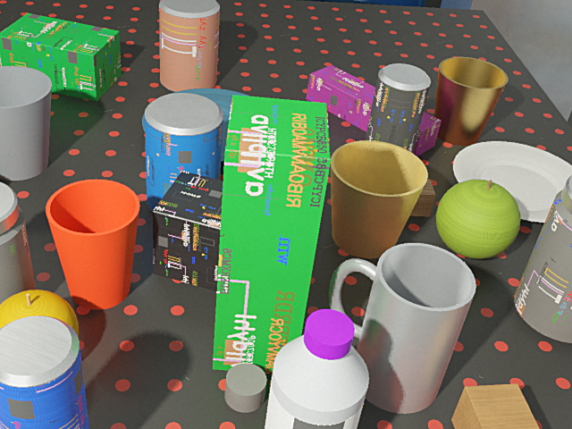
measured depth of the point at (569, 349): 63.6cm
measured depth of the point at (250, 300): 52.7cm
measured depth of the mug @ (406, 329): 50.7cm
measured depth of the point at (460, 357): 61.4cm
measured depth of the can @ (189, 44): 87.0cm
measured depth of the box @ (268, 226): 48.3cm
